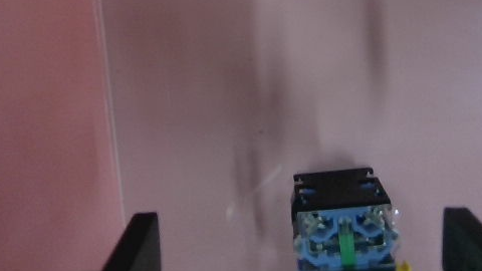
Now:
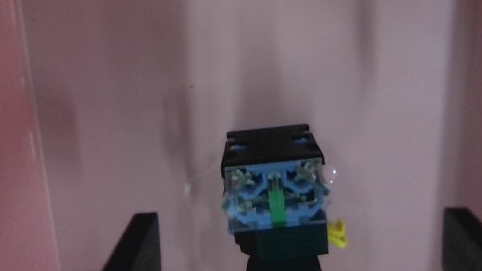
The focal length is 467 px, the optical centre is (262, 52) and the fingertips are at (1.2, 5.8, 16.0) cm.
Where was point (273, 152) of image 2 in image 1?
[342, 197]
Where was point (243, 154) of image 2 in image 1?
[313, 198]
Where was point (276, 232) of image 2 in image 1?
out of view
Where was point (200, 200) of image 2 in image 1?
[267, 239]
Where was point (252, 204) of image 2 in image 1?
[323, 247]
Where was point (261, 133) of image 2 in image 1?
[327, 177]
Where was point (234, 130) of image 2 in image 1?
[300, 173]
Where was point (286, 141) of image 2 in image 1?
[353, 185]
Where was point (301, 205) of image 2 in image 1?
[370, 248]
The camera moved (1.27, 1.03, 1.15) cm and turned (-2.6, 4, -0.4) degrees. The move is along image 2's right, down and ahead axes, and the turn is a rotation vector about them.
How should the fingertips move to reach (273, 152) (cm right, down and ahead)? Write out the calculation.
Match in image 1: (342, 197)
Lens distortion: small
Corrected for the turn = (342, 197) rotated by (2.6, -4, 0.4) degrees = (307, 173)
Parallax in x = 307 − 273 = 34 px
Pixels from centre = 307 − 262 = 45 px
Depth = (focal length × move right − pixels from centre × move ahead) / parallax = (467 × 1.27 − 45 × 1.15) / 34 = (593.09 − 51.75) / 34 = 541.34 / 34 = 15.9 cm
Right of the camera = (x − centre x) × depth / focal length = (273 − 262) × 15.9 / 467 = 0.4 cm
Down from the camera = (y − centre y) × depth / focal length = (152 − 52) × 15.9 / 467 = 3.4 cm
From the fingertips = (right, down, depth) − fingertips = (0.4, 3.4, 15.9) − (1.2, 5.8, 16.0) = (-0.8, -2.4, -0.1) cm
Between the fingers? no
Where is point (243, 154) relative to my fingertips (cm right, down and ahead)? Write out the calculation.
Match in image 1: (313, 198)
Lens distortion: small
Corrected for the turn = (313, 198) rotated by (2.6, -4, 0.4) degrees = (279, 175)
Parallax in x = 279 − 243 = 36 px
Pixels from centre = 279 − 262 = 17 px
Depth = (focal length × move right − pixels from centre × move ahead) / parallax = (467 × 1.27 − 17 × 1.15) / 36 = (593.09 − 19.55) / 36 = 573.54 / 36 = 15.9 cm
Right of the camera = (x − centre x) × depth / focal length = (243 − 262) × 15.9 / 467 = -0.6 cm
Down from the camera = (y − centre y) × depth / focal length = (154 − 52) × 15.9 / 467 = 3.5 cm
From the fingertips = (right, down, depth) − fingertips = (-0.6, 3.5, 15.9) − (1.2, 5.8, 16.0) = (-1.8, -2.3, -0.1) cm
Between the fingers? no
